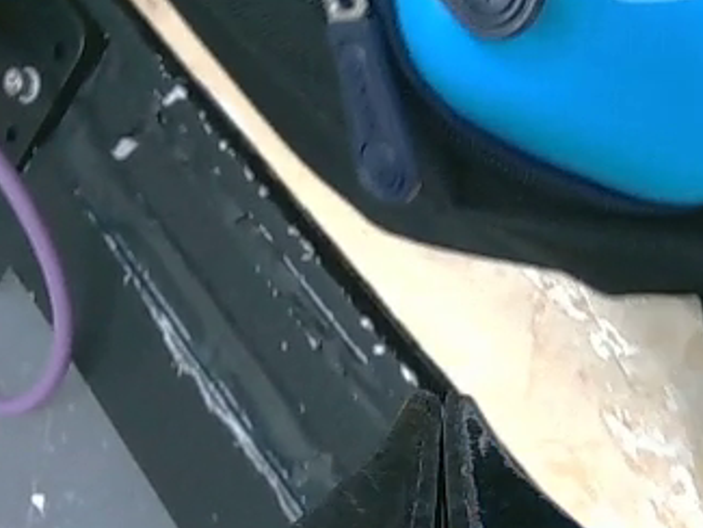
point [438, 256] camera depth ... 9.8 inches.
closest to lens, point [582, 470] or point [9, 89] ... Point [582, 470].
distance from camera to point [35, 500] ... 13.8 inches.
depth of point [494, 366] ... 9.4 inches.
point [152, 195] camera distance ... 12.3 inches.
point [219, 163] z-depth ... 11.6 inches.
